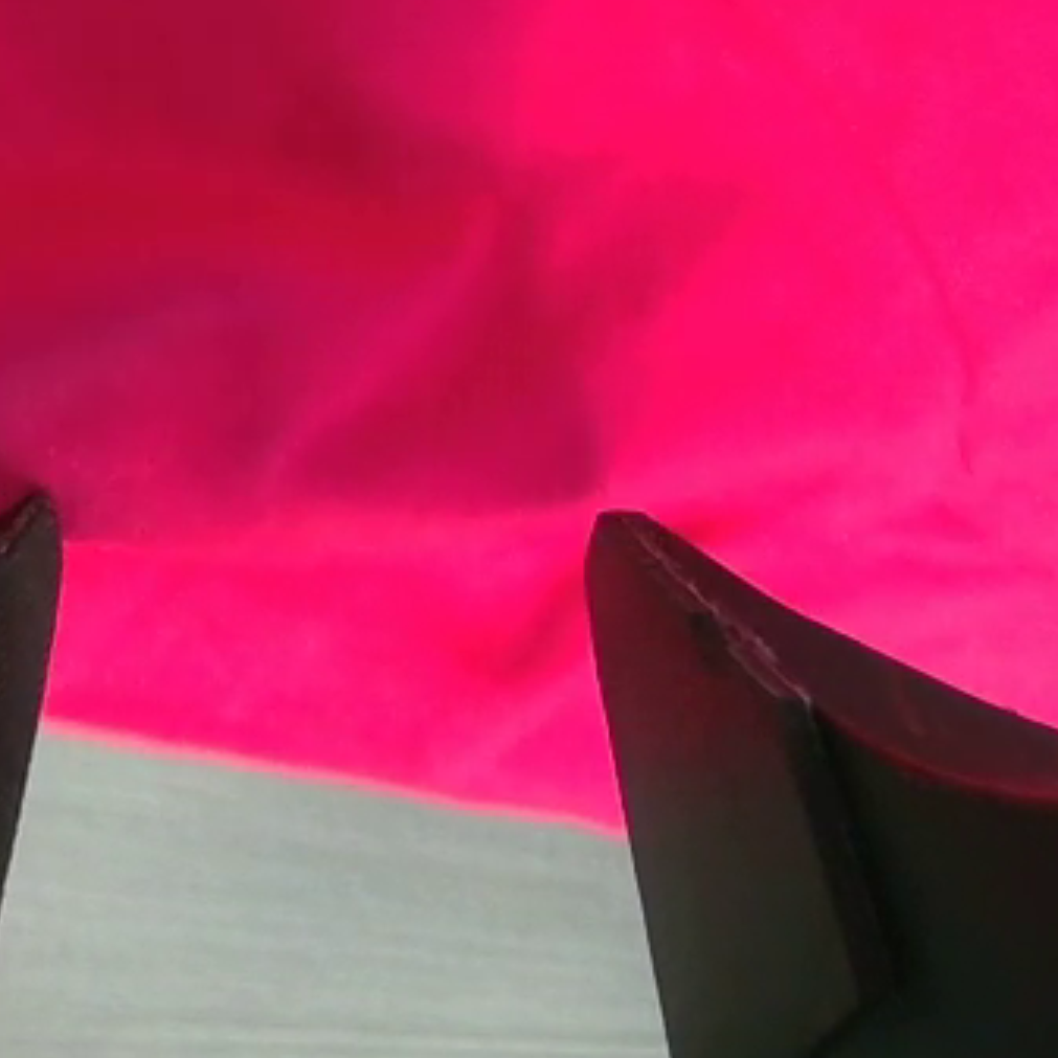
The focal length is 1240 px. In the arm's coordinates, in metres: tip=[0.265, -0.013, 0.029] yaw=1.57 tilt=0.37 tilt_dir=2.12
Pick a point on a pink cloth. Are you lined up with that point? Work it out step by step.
Pink cloth: at (362, 102)
Where the gripper would land: (298, 448)
Offset right in the picture ≈ 0.010 m
Offset up in the picture ≈ 0.047 m
Picture right, in the arm's axes = (cos(yaw), sin(yaw)) = (cos(1.57), sin(1.57)) = (0.001, 1.000)
Picture up, in the arm's axes = (-sin(yaw), cos(yaw)) = (-1.000, 0.001)
Move = offset right × picture right + offset up × picture up = 0.010 × (0.001, 1.000) + 0.047 × (-1.000, 0.001) = (-0.047, 0.010) m
Goal = tip + move = (0.265, -0.013) + (-0.047, 0.010) = (0.218, -0.003) m
Length of the move = √((-0.047)² + 0.010²) = 0.048 m
Lined up (within 0.02 m)? 0.048 ≥ 0.02, so no
